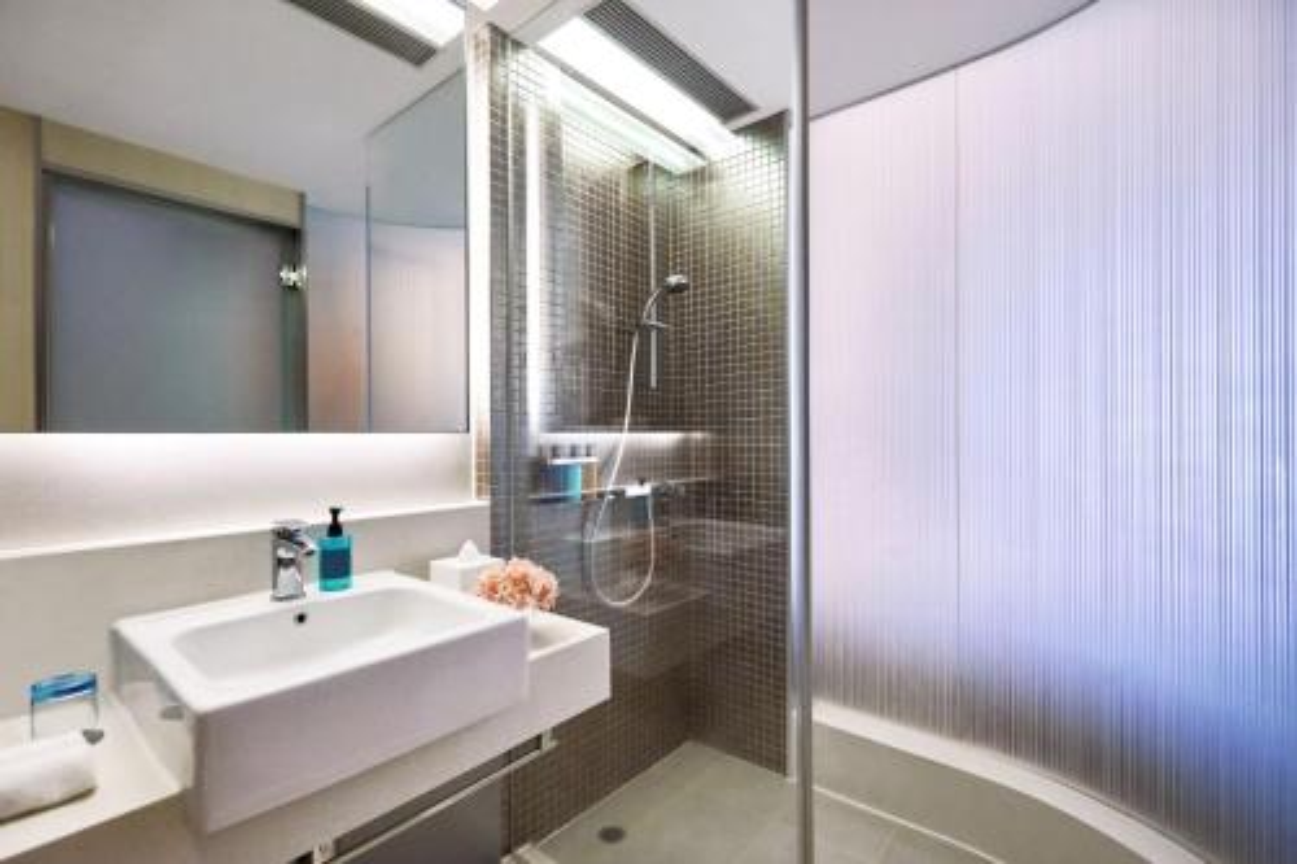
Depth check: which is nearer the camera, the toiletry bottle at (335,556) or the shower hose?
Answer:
The toiletry bottle
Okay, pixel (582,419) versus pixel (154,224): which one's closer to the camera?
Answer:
Pixel (154,224)
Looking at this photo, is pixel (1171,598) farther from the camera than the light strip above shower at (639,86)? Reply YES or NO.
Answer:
NO
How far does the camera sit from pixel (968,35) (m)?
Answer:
1.68 m
